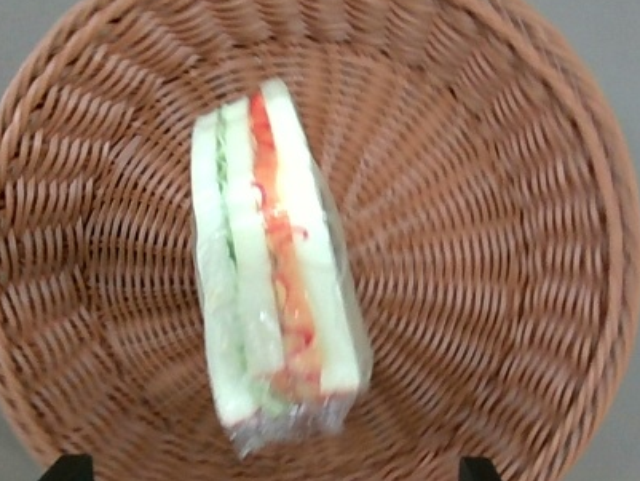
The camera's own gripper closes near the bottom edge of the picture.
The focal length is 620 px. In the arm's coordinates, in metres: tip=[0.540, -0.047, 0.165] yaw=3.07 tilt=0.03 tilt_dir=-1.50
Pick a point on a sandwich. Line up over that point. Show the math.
Sandwich: at (272, 278)
Spot straight below the gripper: (288, 420)
Gap right in the image: about -0.006 m
Gap up in the image: about 0.043 m
Image right, in the arm's axes = (cos(yaw), sin(yaw)) = (cos(3.07), sin(3.07)) = (-0.997, 0.072)
Image up, in the arm's axes = (-sin(yaw), cos(yaw)) = (-0.072, -0.997)
Move = gap right * image right + gap up * image up = -0.006 * (-0.997, 0.072) + 0.043 * (-0.072, -0.997) = (0.003, -0.043) m
Target = tip + move = (0.540, -0.047) + (0.003, -0.043) = (0.543, -0.090) m
Length of the move = sqrt(0.003^2 + (-0.043)^2) = 0.043 m
Lined up to begin with (within 0.02 m)? 0.043 >= 0.02, so no
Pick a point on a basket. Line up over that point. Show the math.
Basket: at (560, 197)
Spot straight below the gripper: (288, 420)
Gap right in the image: about 0.118 m
Gap up in the image: about 0.068 m
Image right, in the arm's axes = (cos(yaw), sin(yaw)) = (cos(3.07), sin(3.07)) = (-0.997, 0.072)
Image up, in the arm's axes = (-sin(yaw), cos(yaw)) = (-0.072, -0.997)
Move = gap right * image right + gap up * image up = 0.118 * (-0.997, 0.072) + 0.068 * (-0.072, -0.997) = (-0.123, -0.059) m
Target = tip + move = (0.540, -0.047) + (-0.123, -0.059) = (0.417, -0.106) m
Length of the move = sqrt((-0.123)^2 + (-0.059)^2) = 0.136 m
Lined up to begin with (within 0.02 m)? 0.136 >= 0.02, so no
